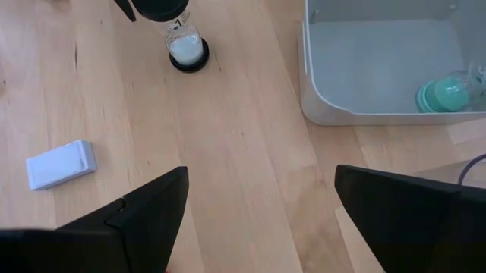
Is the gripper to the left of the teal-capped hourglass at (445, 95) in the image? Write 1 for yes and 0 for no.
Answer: 1
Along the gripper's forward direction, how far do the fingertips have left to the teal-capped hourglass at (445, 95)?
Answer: The teal-capped hourglass at (445, 95) is 13.9 centimeters ahead.
